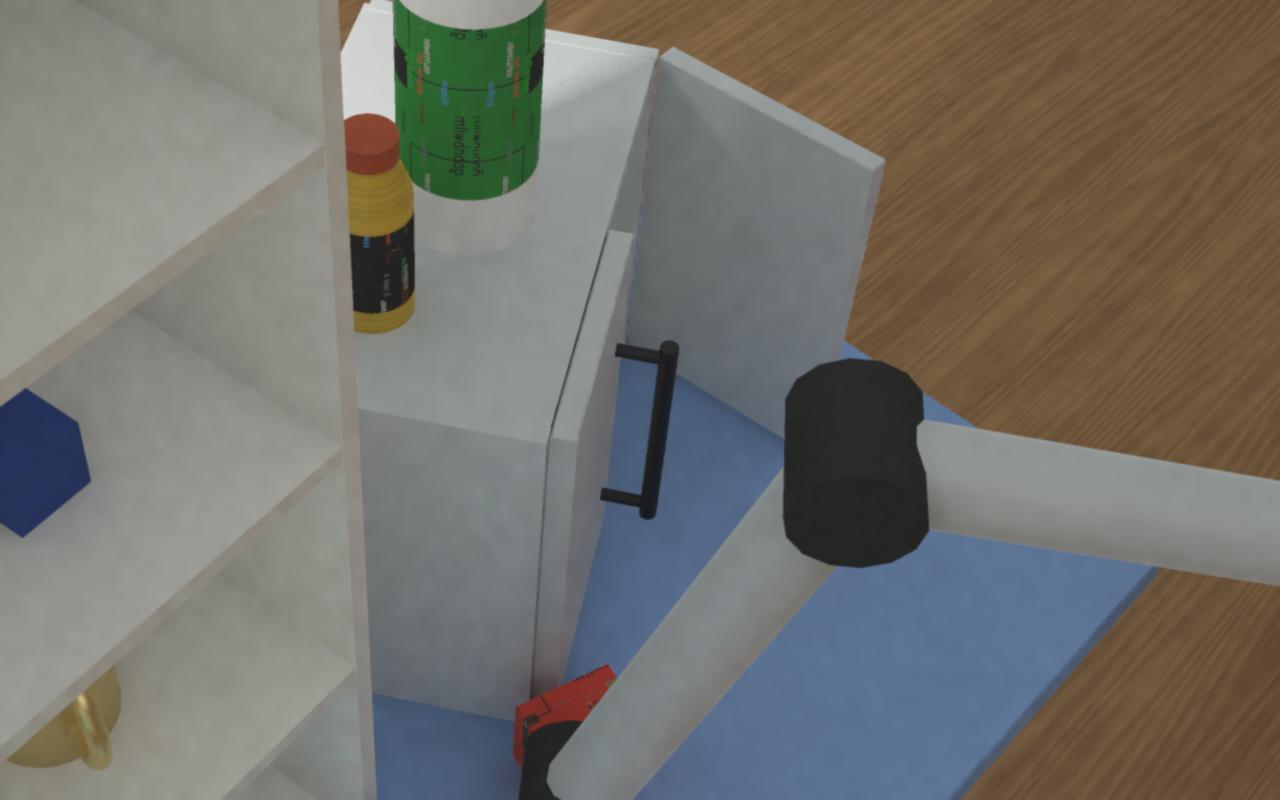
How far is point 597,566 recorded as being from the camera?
1.193 m

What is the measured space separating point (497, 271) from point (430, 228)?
4.2 cm

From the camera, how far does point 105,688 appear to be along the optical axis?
86.2cm

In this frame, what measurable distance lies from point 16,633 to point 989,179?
2.290 meters

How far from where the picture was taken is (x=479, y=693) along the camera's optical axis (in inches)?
43.14

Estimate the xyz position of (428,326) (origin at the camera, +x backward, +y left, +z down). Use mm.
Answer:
(-966, 109, -38)

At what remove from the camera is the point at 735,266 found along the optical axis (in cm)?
120.0

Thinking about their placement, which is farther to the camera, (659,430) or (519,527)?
(659,430)

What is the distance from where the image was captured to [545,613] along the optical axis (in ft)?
3.397

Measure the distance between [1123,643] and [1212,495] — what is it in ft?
5.184

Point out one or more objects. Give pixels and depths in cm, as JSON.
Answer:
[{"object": "bottle", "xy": [379, 225], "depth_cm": 90.4}]

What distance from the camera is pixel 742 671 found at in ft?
2.749

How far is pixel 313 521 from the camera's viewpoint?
0.851m

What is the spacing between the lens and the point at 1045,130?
2922 mm

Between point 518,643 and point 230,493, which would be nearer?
point 230,493

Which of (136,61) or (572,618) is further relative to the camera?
(572,618)

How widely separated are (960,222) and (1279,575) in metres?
2.029

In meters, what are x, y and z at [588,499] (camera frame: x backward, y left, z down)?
(-1.060, 0.029, 0.056)
